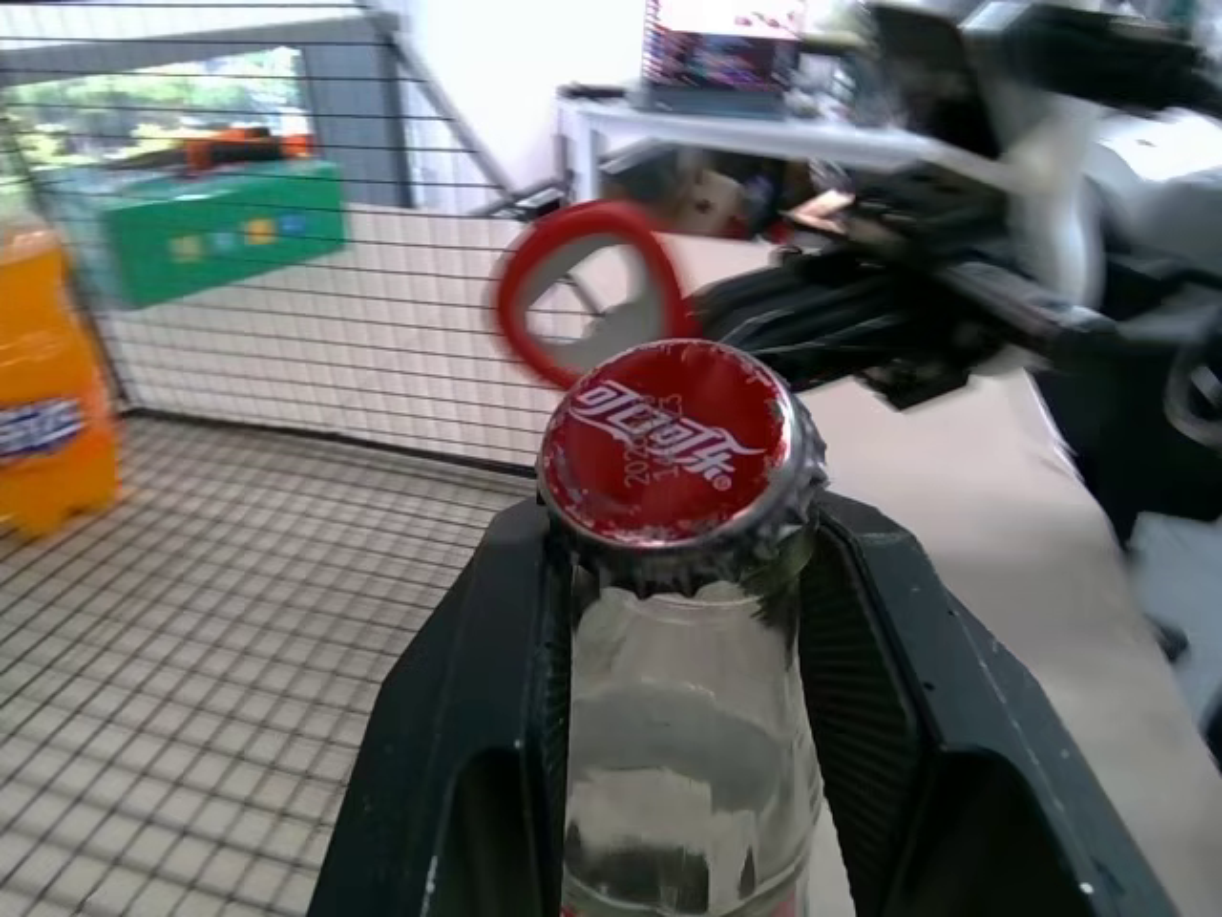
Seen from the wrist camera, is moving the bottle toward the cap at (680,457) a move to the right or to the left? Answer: right
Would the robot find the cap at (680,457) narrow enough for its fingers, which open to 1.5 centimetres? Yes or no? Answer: no
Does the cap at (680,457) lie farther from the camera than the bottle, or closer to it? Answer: closer
